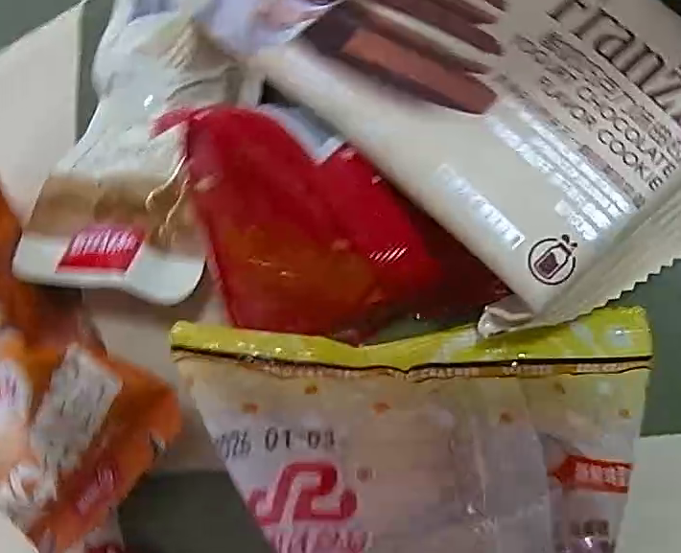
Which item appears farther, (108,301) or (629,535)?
(108,301)

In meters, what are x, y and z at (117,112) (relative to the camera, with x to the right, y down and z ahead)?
(-0.060, -0.047, 0.148)

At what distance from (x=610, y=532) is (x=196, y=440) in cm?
9.9

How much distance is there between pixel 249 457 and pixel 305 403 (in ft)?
0.039

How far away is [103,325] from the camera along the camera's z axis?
0.491ft

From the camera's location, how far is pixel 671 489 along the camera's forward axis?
0.343 feet

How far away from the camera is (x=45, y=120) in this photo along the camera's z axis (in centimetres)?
16.7

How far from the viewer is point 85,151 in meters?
0.148

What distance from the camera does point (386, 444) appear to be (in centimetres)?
8.3

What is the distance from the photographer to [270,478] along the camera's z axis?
84 millimetres

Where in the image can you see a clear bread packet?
(438, 510)

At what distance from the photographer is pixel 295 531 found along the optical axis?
0.269 ft

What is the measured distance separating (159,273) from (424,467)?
0.270 feet

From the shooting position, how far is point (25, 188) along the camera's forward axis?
16.6cm

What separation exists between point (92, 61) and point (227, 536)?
0.467 ft

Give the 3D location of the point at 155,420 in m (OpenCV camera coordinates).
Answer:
(-0.044, 0.032, 0.132)
